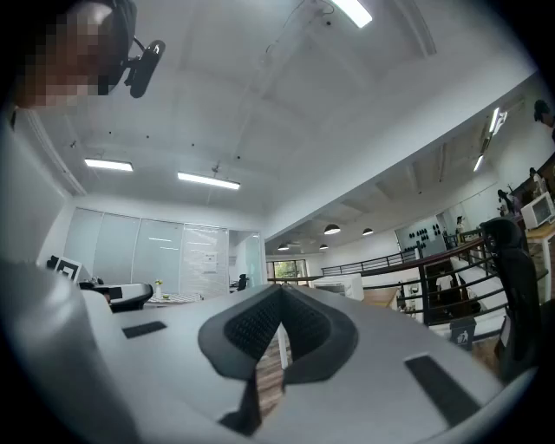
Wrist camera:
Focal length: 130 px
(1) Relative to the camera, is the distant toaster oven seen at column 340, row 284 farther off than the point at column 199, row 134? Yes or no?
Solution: no
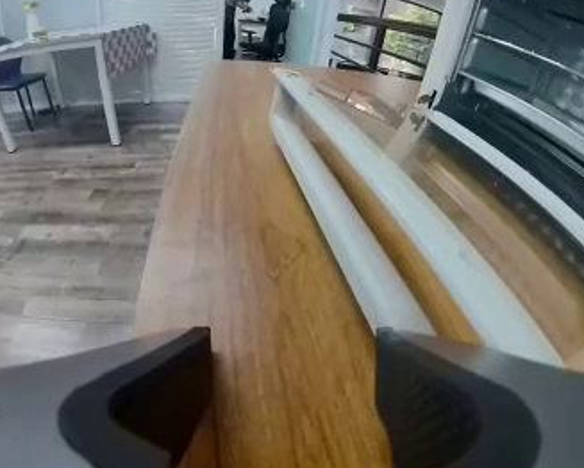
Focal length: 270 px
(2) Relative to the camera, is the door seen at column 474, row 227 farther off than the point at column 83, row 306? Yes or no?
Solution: no
